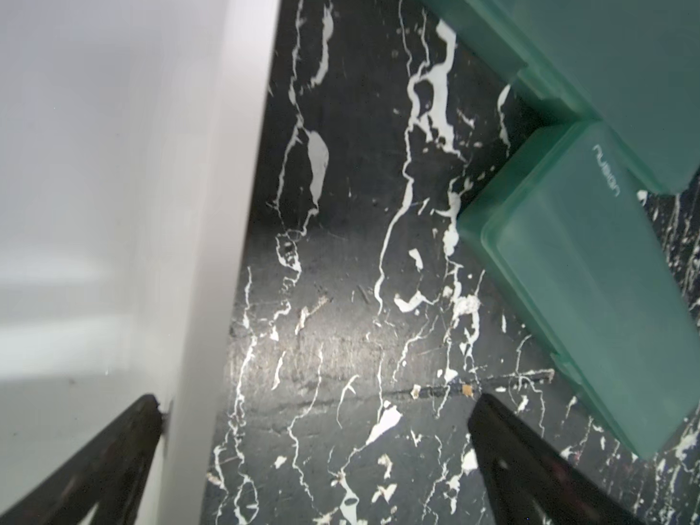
> What's the along-axis gap between the gripper tips and the green case at (x=556, y=225) in centimeters? Answer in a sentence.
For the fingertips to be even with the green case at (x=556, y=225), the arm must advance 5.8 cm.
> Left or right of the gripper: the green case at (x=556, y=225)? Answer in a sentence.
Relative to the end effector, the green case at (x=556, y=225) falls on the right.
> In this camera frame, is the green case at (x=556, y=225) above or below where the gripper is pointing, i.e. should it move up or down? Answer in a sentence.
For the fingers to point right at the green case at (x=556, y=225), the wrist-cam view says move up.
